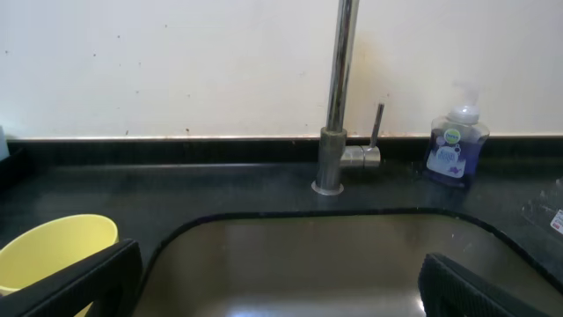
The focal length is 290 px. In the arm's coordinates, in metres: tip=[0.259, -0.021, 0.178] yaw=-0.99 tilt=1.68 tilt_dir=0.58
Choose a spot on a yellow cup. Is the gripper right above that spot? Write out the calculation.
Yellow cup: at (67, 239)
Spot straight below the gripper: below the picture
Error right in the picture ≈ -0.189 m
Error up in the picture ≈ 0.095 m
Picture right, in the arm's axes = (cos(yaw), sin(yaw)) = (cos(-0.99), sin(-0.99)) = (0.549, -0.836)
Picture up, in the arm's axes = (-sin(yaw), cos(yaw)) = (0.836, 0.549)
Move = error right × picture right + error up × picture up = -0.189 × (0.549, -0.836) + 0.095 × (0.836, 0.549) = (-0.024, 0.210) m
Goal = tip + move = (0.259, -0.021) + (-0.024, 0.210) = (0.235, 0.189) m
Length of the move = √((-0.024)² + 0.210²) = 0.211 m
Lined up (within 0.02 m)? 0.211 ≥ 0.02, so no
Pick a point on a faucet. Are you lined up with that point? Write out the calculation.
Faucet: at (339, 157)
Spot straight below the gripper: below the picture
Error right in the picture ≈ 0.055 m
Error up in the picture ≈ 0.276 m
Picture right, in the arm's axes = (cos(yaw), sin(yaw)) = (cos(-0.99), sin(-0.99)) = (0.549, -0.836)
Picture up, in the arm's axes = (-sin(yaw), cos(yaw)) = (0.836, 0.549)
Move = error right × picture right + error up × picture up = 0.055 × (0.549, -0.836) + 0.276 × (0.836, 0.549) = (0.261, 0.106) m
Goal = tip + move = (0.259, -0.021) + (0.261, 0.106) = (0.520, 0.085) m
Length of the move = √(0.261² + 0.106²) = 0.282 m
Lined up (within 0.02 m)? 0.282 ≥ 0.02, so no
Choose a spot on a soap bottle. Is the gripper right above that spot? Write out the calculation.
Soap bottle: at (460, 135)
Spot straight below the gripper: below the picture
Error right in the picture ≈ 0.233 m
Error up in the picture ≈ 0.324 m
Picture right, in the arm's axes = (cos(yaw), sin(yaw)) = (cos(-0.99), sin(-0.99)) = (0.549, -0.836)
Picture up, in the arm's axes = (-sin(yaw), cos(yaw)) = (0.836, 0.549)
Move = error right × picture right + error up × picture up = 0.233 × (0.549, -0.836) + 0.324 × (0.836, 0.549) = (0.399, -0.017) m
Goal = tip + move = (0.259, -0.021) + (0.399, -0.017) = (0.658, -0.038) m
Length of the move = √(0.399² + (-0.017)²) = 0.399 m
Lined up (within 0.02 m)? 0.399 ≥ 0.02, so no
